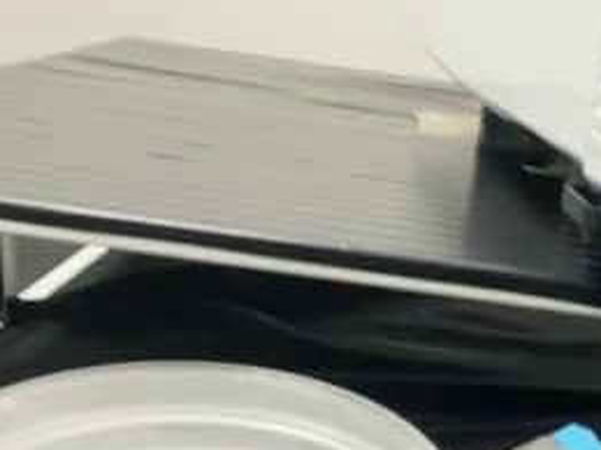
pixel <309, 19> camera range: 0.975 meters
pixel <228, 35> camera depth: 0.992 meters
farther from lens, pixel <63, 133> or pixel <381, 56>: Pixel <381, 56>
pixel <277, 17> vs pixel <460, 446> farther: Pixel <277, 17>
